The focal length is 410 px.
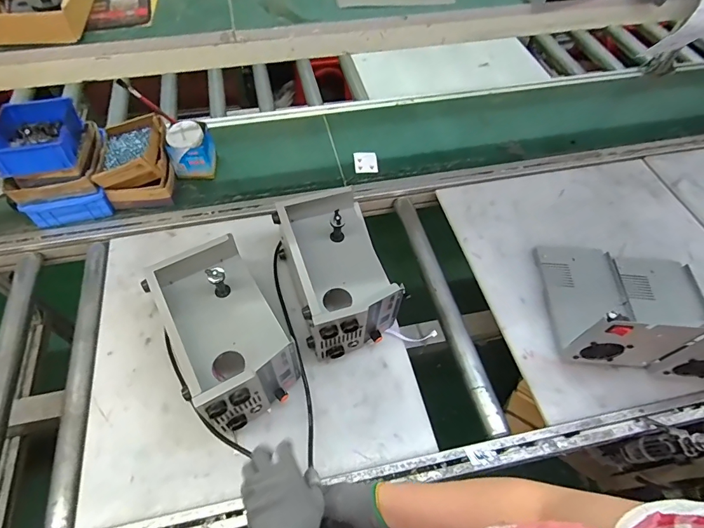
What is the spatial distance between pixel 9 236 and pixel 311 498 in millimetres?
925

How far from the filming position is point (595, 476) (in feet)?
4.22

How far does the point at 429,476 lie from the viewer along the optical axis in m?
0.67

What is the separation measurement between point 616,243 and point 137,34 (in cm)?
107.5

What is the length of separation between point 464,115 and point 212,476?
1.16 metres

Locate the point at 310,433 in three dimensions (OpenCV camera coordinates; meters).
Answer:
(-0.070, 0.278, 0.656)

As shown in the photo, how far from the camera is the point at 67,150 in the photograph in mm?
818

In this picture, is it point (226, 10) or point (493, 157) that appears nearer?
point (226, 10)

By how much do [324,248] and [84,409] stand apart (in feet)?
1.76

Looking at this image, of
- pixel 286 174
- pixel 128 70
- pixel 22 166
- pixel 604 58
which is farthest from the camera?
pixel 604 58

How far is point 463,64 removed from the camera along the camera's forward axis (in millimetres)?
1352

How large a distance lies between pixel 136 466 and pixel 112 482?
4.1cm

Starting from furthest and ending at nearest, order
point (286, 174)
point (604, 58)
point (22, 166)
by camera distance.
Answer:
point (604, 58) → point (286, 174) → point (22, 166)

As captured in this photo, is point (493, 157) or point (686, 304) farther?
point (493, 157)

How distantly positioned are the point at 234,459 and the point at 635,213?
41.93 inches

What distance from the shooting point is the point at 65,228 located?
0.92 meters

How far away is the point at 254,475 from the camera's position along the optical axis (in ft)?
1.64

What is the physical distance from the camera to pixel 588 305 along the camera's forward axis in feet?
2.86

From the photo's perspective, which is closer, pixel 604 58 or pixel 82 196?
pixel 82 196

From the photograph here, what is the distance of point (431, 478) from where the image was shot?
0.67 m

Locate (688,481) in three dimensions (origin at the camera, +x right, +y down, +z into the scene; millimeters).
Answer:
(821, 533, 1017)

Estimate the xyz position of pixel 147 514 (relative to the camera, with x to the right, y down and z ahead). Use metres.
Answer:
(-0.323, 0.394, 0.614)

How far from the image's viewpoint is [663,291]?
2.901ft
